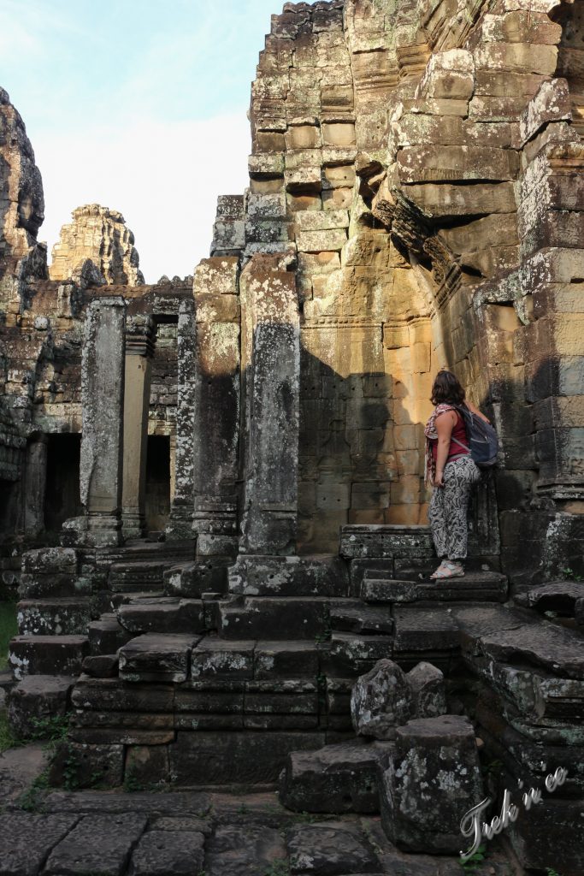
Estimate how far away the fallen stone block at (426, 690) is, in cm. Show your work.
Endpoints: (421, 661), (431, 717)
Real span ≈ 34.6 cm
Apparent span = √((431 − 421)² + (717 − 661)²) = 57 px
Focal length ≈ 690 px
Depth = focal length × real span / apparent span = 690 × 34.6 / 57 = 418.8 cm
